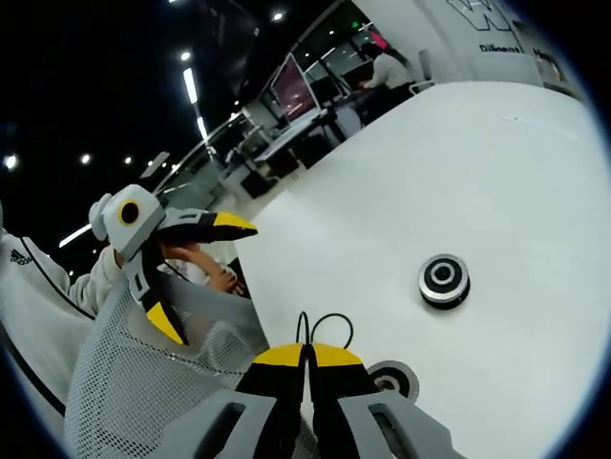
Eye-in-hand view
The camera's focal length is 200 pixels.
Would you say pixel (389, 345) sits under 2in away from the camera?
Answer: nope
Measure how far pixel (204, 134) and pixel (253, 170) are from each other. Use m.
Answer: Roughly 2.045m in a straight line.
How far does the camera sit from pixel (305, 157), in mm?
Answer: It's 2527mm away.
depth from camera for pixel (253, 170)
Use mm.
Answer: It's roughly 3386mm from the lens.
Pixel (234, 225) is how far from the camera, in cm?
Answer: Close to 19.3cm.
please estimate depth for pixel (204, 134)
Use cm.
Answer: About 387.9cm.
